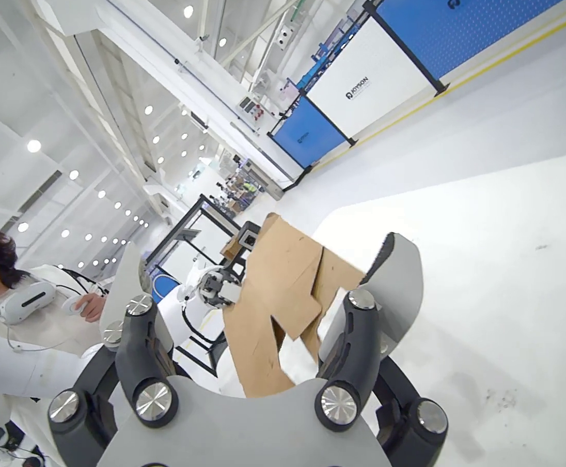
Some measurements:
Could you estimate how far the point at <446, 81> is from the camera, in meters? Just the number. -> 2.500
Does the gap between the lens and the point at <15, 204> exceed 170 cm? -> yes
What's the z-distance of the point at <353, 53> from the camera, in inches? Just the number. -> 105.9
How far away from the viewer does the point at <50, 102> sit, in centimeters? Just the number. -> 301.7
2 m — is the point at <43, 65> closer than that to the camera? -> no
